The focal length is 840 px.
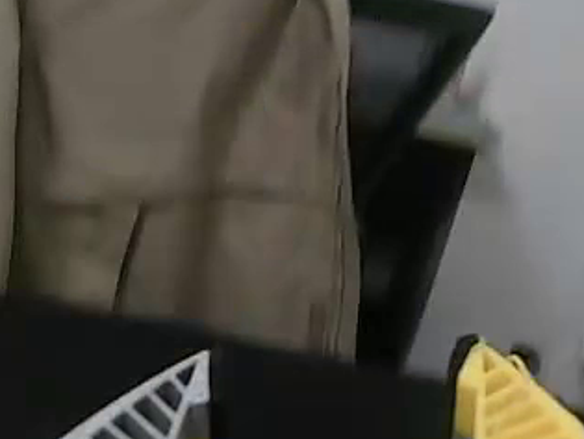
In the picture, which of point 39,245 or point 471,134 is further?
point 471,134

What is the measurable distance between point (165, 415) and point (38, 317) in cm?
39.0

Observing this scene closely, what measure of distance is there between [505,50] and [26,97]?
49.31 inches

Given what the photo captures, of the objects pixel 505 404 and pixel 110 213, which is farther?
pixel 110 213

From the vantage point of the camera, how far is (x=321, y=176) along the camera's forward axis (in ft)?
2.201

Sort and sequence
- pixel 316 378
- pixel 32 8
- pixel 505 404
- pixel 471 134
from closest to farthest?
pixel 505 404 < pixel 316 378 < pixel 32 8 < pixel 471 134

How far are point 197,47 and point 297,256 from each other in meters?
0.184

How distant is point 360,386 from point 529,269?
130.5 centimetres

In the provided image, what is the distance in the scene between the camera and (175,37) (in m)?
0.598

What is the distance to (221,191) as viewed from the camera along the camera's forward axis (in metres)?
0.657

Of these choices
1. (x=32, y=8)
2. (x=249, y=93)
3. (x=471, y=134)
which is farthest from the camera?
(x=471, y=134)

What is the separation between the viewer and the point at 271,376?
46.9 centimetres

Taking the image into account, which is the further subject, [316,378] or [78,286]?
[78,286]

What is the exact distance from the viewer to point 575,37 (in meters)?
1.611

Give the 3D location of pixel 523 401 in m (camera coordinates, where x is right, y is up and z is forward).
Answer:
(0.029, -0.023, 0.108)

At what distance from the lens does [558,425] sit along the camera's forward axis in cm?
10.3

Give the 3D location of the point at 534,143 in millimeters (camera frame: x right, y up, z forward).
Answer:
(476, 149, 1666)

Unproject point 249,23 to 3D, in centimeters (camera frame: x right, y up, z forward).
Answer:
(-3.1, 14.2, 61.0)

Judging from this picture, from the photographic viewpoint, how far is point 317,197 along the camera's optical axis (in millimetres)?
672

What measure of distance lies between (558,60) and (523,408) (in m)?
1.629

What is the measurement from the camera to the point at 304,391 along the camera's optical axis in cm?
46.2

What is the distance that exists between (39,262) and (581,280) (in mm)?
1201

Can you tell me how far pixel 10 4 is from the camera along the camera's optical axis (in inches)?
21.65
